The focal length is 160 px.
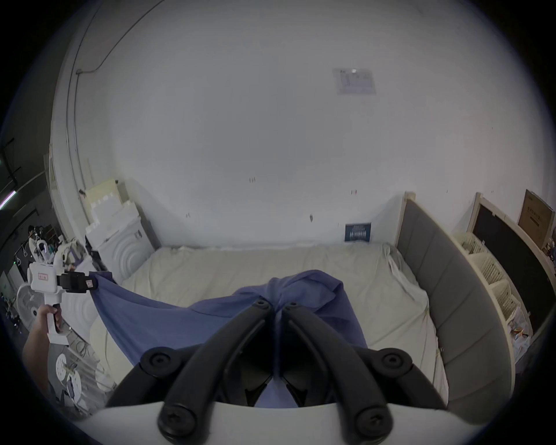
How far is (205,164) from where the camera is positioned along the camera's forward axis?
3.259 feet

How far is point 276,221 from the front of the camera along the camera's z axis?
3.578 ft

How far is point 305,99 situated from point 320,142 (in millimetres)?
253

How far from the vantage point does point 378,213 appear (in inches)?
36.63

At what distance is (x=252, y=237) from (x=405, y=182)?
1106 mm

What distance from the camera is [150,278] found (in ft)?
3.061

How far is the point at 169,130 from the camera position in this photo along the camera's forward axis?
90.0cm

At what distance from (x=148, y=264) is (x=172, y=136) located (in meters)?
1.045

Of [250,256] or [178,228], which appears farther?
[178,228]

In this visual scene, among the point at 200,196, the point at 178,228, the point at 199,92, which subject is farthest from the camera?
the point at 178,228

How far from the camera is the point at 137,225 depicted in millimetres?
1210

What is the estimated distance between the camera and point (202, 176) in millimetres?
1035

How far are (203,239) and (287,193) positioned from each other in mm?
822

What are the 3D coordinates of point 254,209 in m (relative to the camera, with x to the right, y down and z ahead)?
(-0.156, -0.085, 1.080)

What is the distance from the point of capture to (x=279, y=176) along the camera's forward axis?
0.950 metres

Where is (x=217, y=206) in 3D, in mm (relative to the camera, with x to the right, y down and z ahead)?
(-432, -115, 1126)

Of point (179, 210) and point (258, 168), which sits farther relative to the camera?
point (179, 210)

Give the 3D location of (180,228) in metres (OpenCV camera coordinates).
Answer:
(-0.866, 0.048, 1.301)

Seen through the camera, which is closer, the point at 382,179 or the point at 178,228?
the point at 382,179

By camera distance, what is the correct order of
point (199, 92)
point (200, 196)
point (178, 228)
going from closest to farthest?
point (199, 92) < point (200, 196) < point (178, 228)

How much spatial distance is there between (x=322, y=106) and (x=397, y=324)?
107.7 centimetres

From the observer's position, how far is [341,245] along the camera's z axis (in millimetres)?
1005

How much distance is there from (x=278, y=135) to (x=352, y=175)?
1.568ft
